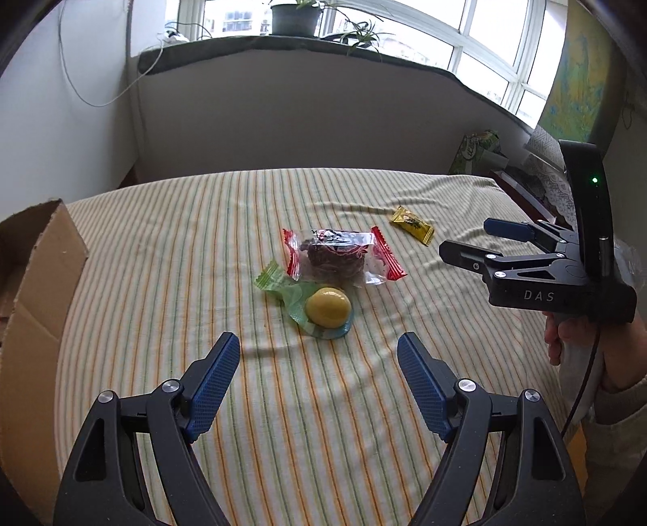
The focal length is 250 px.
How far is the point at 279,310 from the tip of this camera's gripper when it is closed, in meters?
0.04

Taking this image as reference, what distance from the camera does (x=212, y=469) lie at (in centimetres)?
8.9

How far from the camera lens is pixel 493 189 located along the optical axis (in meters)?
0.37

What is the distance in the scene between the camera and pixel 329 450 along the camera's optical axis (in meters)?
0.11

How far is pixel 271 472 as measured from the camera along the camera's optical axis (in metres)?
0.10

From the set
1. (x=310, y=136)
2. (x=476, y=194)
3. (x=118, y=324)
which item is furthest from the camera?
(x=310, y=136)

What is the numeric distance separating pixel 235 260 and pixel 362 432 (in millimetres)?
147

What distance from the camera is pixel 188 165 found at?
23.60 inches

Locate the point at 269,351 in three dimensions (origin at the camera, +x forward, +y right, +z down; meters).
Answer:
(0.142, -0.029, 0.050)

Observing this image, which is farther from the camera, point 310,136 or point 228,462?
point 310,136

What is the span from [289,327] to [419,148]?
2.687ft

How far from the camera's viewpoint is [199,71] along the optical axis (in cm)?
41.0

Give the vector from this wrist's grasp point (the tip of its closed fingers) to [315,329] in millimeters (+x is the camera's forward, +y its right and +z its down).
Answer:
(25, -2, 4)

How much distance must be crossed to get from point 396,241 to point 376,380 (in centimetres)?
13.3

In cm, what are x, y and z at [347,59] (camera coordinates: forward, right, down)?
(47.2, 7.4, -54.2)

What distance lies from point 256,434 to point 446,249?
0.574 ft

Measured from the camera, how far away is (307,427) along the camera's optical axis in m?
0.12

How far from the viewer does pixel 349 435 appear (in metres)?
0.11

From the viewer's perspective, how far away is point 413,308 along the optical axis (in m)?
0.18

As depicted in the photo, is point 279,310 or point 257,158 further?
point 257,158

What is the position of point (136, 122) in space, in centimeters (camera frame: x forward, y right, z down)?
(44.9, -49.1, -39.6)

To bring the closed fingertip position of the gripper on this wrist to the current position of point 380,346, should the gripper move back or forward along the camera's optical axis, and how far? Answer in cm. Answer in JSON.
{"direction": "forward", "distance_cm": 2.4}

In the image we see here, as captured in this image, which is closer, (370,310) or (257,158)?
(370,310)

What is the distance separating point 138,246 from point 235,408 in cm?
16.0

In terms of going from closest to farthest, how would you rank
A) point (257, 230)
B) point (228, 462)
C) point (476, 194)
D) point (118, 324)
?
point (228, 462), point (118, 324), point (257, 230), point (476, 194)

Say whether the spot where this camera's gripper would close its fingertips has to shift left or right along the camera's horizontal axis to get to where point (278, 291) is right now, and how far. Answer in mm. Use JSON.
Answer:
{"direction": "left", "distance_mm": 27}

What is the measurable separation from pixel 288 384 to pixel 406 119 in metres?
0.79
